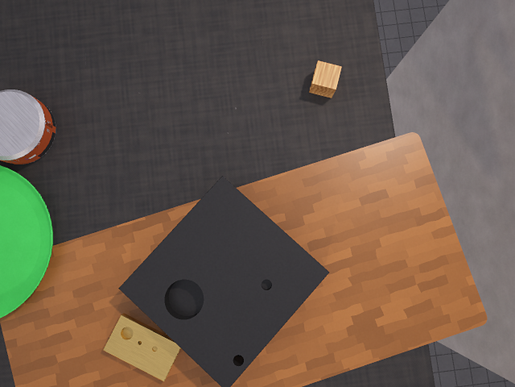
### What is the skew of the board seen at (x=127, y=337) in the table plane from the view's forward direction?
65°

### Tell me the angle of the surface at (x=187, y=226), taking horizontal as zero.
0°

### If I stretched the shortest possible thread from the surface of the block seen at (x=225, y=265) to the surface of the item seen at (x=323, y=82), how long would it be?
15 centimetres

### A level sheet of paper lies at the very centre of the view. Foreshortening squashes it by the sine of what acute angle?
83°

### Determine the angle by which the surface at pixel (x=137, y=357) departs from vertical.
90°

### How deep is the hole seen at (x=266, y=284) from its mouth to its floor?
1 centimetre

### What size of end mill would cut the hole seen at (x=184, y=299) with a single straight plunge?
4 centimetres

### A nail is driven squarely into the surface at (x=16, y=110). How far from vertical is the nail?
0°

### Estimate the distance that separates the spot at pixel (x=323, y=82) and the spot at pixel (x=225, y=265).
24 centimetres

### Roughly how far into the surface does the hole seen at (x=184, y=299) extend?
2 centimetres

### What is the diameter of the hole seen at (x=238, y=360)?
1 centimetre

